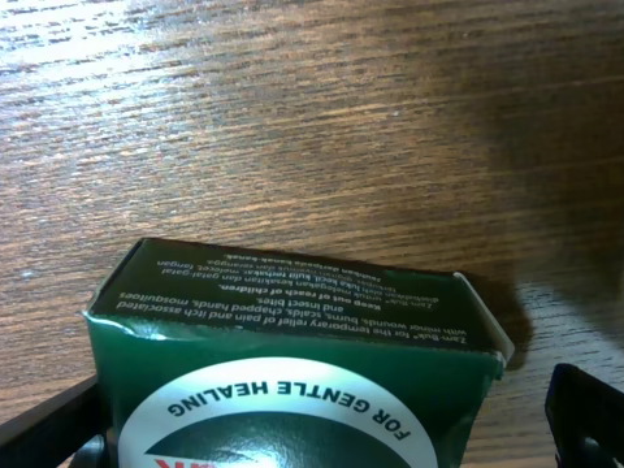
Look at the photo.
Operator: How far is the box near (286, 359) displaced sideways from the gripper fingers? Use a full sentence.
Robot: Relative to the jaws, the side-to-side position of the box near (286, 359) is 0.3 in left.
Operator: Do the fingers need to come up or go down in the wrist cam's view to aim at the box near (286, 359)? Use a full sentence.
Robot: In my own camera frame, to point at the box near (286, 359) I have to go up.
